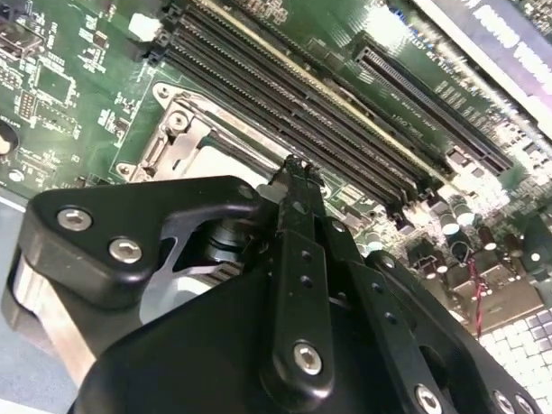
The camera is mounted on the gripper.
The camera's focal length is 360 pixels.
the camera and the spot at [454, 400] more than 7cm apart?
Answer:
Yep
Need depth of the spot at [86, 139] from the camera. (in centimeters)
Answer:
18.5
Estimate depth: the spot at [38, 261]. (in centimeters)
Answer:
6.7
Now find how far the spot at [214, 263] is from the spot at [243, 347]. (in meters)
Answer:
0.043
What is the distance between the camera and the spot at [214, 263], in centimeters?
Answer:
10.7
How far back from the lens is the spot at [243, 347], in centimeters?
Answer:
6.7
